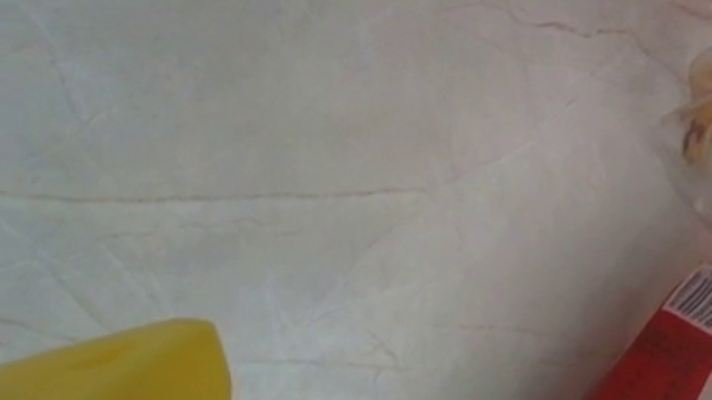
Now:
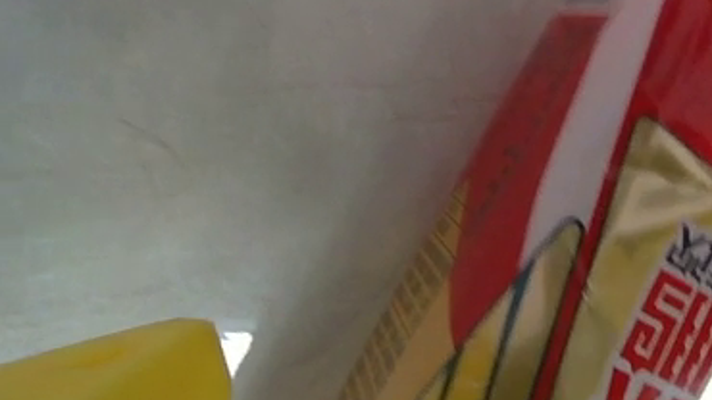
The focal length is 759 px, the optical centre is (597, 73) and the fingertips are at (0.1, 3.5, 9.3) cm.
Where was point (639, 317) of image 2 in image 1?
out of view
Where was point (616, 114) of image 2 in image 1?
out of view
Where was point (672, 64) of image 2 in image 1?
out of view
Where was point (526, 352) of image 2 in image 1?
out of view
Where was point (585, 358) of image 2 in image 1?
out of view
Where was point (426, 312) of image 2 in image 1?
out of view
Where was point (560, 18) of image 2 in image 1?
[672, 318]
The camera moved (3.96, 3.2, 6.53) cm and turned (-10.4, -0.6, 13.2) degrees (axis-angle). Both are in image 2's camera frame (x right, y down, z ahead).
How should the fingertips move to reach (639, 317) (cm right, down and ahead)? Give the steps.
Same point in image 1: out of view, so can't triangulate
Estimated depth ≈ 10.6 cm
Right of the camera = (x - centre x) · depth / focal length = (639 - 597) · 10.6 / 759 = 0.6 cm
Down from the camera = (y - centre y) · depth / focal length = (317 - 73) · 10.6 / 759 = 3.4 cm
Offset = (right, down, depth) - fingertips = (0.6, 3.4, 10.6) - (0.1, 3.5, 9.3) = (0.5, -0.1, 1.3) cm
Between the fingers? maybe
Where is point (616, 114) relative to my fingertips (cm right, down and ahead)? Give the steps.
Same point in image 1: out of view, so can't triangulate
Estimated depth ≈ 10.9 cm
Right of the camera = (x - centre x) · depth / focal length = (616 - 597) · 10.9 / 759 = 0.3 cm
Down from the camera = (y - centre y) · depth / focal length = (114 - 73) · 10.9 / 759 = 0.6 cm
Offset = (right, down, depth) - fingertips = (0.3, 0.6, 10.9) - (0.1, 3.5, 9.3) = (0.2, -2.9, 1.6) cm
Between the fingers? no
